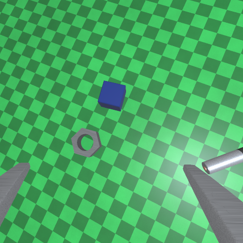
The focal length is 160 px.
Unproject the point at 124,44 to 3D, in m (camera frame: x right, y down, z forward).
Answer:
(0.004, -0.107, 0.229)

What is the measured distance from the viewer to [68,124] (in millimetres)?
216

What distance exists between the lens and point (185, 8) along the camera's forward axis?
0.23 metres

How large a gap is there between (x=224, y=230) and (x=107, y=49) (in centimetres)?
22.3

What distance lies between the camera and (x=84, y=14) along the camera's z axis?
0.24m

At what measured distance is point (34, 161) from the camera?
0.21m

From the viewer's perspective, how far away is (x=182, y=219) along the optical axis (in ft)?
0.64

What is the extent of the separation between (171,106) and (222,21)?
0.13 m

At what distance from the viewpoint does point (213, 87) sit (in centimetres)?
21.5

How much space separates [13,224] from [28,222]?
2.1cm

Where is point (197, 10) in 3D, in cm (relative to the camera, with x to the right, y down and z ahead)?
(10.1, -14.9, 23.1)

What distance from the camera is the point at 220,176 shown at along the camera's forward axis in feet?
0.66

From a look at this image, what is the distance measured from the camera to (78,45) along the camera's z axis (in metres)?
0.23

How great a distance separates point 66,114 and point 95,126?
0.04m

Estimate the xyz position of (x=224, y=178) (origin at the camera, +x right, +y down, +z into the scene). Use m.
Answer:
(0.116, 0.066, 0.199)

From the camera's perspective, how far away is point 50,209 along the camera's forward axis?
0.20m

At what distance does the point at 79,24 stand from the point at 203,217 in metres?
0.30
